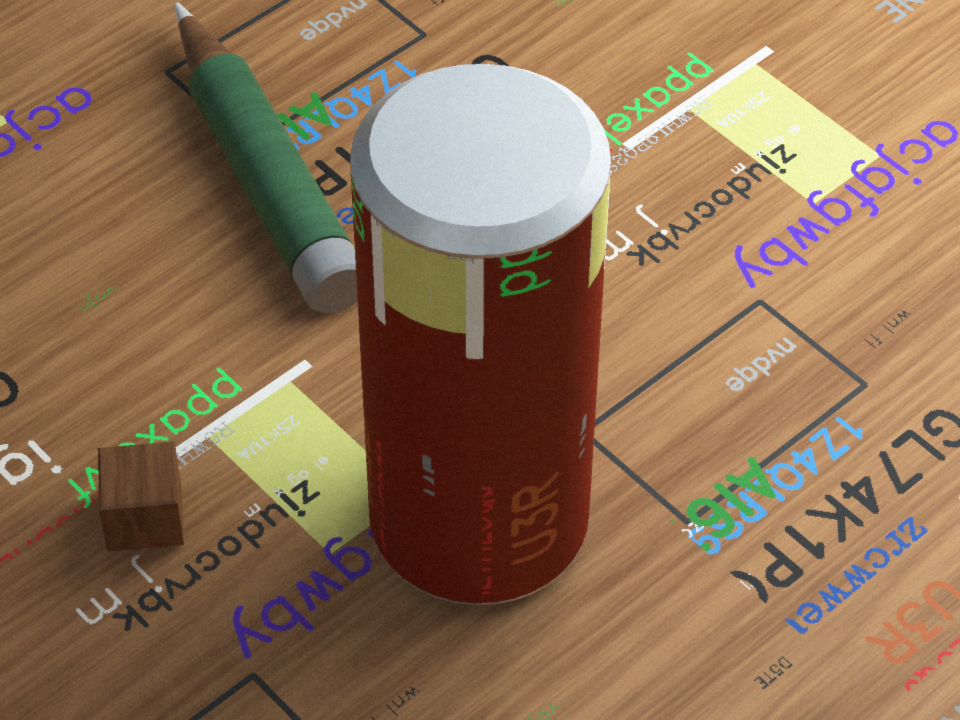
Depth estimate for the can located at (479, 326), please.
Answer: about 52.7 cm
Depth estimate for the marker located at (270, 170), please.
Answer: about 67.6 cm
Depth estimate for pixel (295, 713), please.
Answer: about 59.4 cm
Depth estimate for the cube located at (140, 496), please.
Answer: about 61.0 cm
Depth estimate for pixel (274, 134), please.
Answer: about 68.5 cm
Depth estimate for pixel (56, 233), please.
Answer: about 68.5 cm
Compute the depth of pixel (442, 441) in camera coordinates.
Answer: about 56.0 cm
